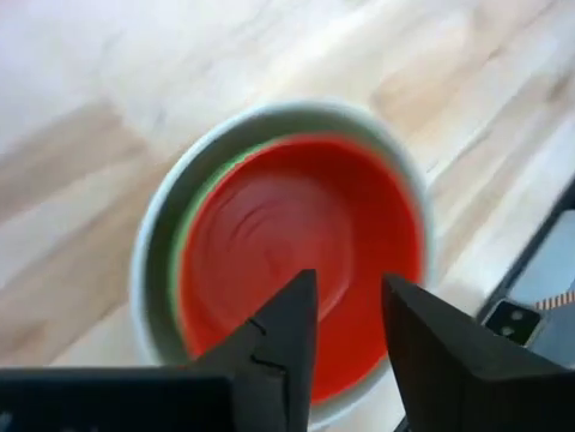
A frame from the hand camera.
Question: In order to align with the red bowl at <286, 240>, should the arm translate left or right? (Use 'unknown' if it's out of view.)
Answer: Left

